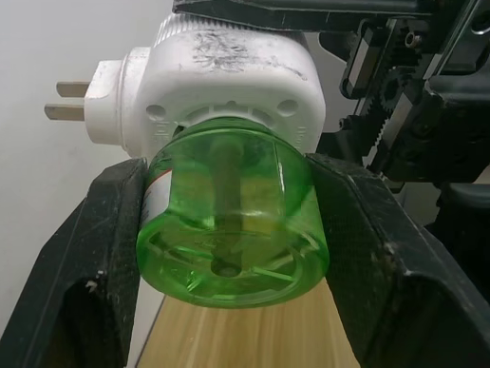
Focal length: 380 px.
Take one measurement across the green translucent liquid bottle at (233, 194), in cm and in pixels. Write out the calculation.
Real size ≈ 4.3 cm
Edge pixels: (233, 118), (233, 307)
Size in pixels = 307 - 118 = 189 px
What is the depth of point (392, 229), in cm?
6.2
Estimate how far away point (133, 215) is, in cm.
7.7
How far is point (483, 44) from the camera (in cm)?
9.2
